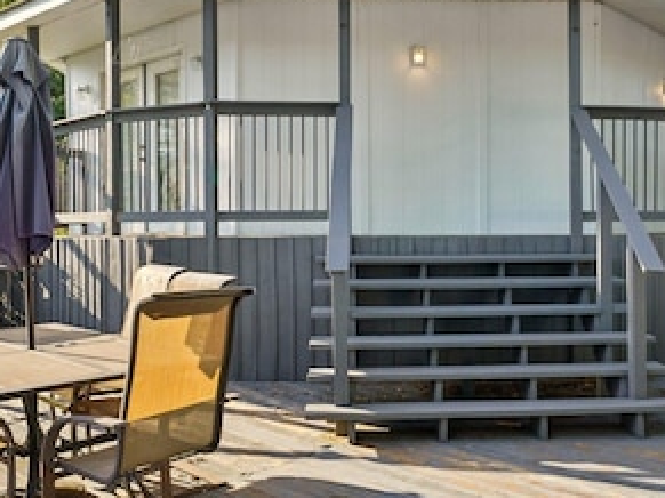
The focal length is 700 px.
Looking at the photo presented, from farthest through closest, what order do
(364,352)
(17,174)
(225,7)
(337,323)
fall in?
1. (225,7)
2. (364,352)
3. (337,323)
4. (17,174)

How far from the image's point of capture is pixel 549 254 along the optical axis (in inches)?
234

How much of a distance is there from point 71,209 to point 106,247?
1.67m

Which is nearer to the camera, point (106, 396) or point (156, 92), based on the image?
point (106, 396)

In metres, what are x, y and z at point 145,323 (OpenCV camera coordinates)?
(-0.65, 0.26, 2.48)

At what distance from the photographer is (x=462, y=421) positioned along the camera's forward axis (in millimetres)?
4722

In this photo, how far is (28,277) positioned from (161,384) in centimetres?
136

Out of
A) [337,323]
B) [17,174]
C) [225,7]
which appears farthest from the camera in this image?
[225,7]

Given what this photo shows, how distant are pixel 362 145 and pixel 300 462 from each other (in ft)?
13.7

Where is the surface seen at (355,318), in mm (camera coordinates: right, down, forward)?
(181, 516, 5192)

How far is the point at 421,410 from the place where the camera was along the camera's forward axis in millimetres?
4329

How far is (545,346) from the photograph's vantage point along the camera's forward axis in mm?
4978

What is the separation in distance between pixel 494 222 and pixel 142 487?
523cm

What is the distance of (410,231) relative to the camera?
7492 mm

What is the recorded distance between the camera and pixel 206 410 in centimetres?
291

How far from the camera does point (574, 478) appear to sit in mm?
3628

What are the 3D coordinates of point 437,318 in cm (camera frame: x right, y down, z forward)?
(83, 54, 541)

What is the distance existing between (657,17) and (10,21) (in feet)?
23.8

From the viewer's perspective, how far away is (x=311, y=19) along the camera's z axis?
748 cm

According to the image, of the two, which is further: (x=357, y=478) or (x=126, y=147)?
(x=126, y=147)

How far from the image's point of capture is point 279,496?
11.5 feet

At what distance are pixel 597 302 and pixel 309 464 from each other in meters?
2.74
